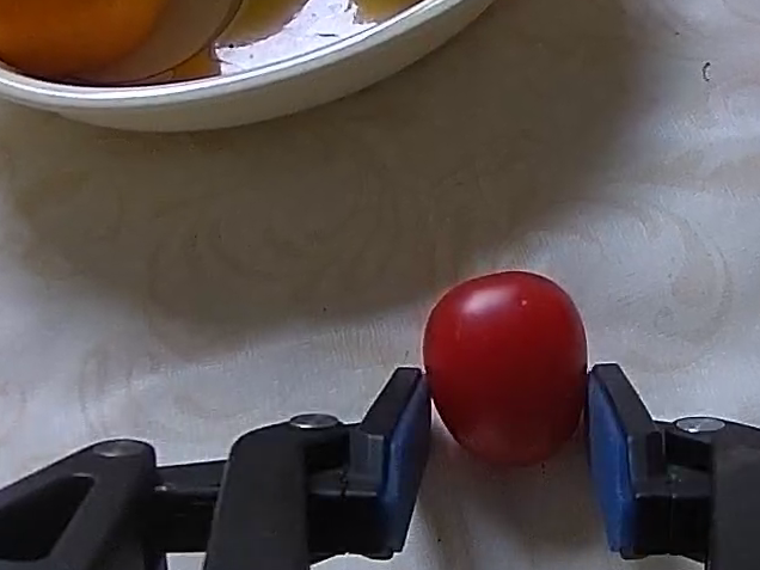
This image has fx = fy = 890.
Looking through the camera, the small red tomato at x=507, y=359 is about 14 centimetres away.
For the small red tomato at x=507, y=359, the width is 3 centimetres.
